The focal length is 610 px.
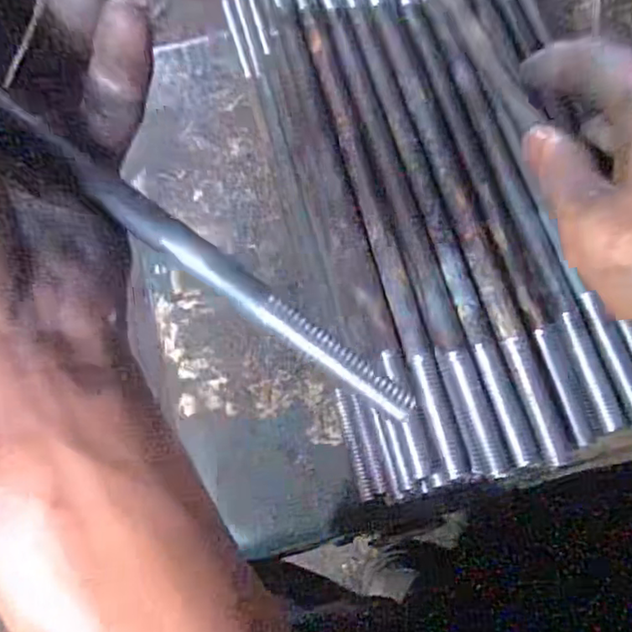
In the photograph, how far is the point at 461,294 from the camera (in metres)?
0.272

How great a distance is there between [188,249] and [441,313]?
128 millimetres

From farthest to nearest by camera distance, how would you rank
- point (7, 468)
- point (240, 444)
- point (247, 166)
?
1. point (247, 166)
2. point (240, 444)
3. point (7, 468)

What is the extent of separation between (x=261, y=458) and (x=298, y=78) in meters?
0.197

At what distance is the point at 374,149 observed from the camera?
0.993ft

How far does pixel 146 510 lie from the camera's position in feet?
0.577

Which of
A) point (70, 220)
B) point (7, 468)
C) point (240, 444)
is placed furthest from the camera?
point (240, 444)

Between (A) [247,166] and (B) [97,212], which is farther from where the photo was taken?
(A) [247,166]

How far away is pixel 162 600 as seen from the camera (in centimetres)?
17.7

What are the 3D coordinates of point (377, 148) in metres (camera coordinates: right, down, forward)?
(0.031, -0.079, 0.303)

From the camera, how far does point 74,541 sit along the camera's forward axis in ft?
0.545

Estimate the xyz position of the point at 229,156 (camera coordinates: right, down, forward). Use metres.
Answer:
(-0.048, -0.091, 0.377)

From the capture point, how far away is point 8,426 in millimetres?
158

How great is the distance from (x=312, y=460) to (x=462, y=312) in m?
0.109

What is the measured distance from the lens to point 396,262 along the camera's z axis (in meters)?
0.283

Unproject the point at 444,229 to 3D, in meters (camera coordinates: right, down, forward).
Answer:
(0.061, -0.039, 0.284)

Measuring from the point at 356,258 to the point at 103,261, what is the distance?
0.135 metres

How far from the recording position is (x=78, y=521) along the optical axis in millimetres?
166

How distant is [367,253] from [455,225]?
43mm

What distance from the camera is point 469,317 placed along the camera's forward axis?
26.8 centimetres

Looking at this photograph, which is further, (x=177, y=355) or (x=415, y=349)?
(x=177, y=355)

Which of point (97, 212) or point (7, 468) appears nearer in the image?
point (7, 468)

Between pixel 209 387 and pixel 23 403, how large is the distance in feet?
0.557
